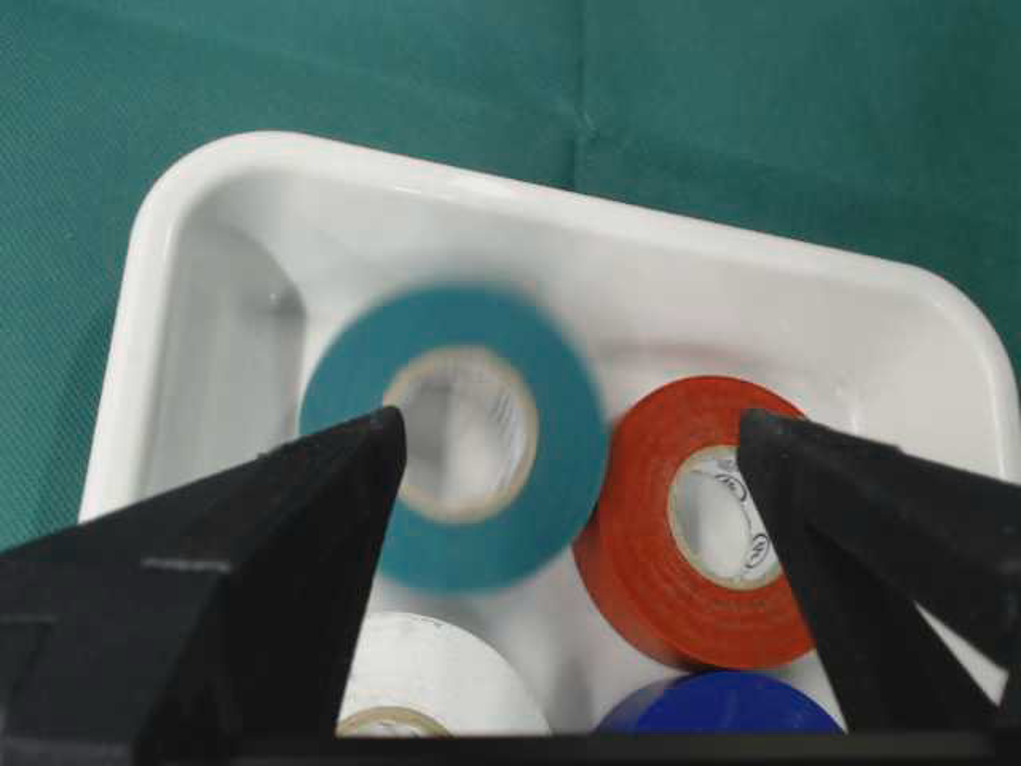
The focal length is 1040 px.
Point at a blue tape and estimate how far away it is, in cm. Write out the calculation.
Pixel: (728, 701)
Edges: (619, 702), (814, 702)
Span in the image = 814 - 619 = 195 px
Actual span ≈ 4.7 cm
Distance from the camera = focal length × actual span / span in the image = 1040 × 4.7 / 195 = 25.1 cm
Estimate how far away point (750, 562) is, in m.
0.274
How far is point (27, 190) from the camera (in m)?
0.249
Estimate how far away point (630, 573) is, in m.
0.241
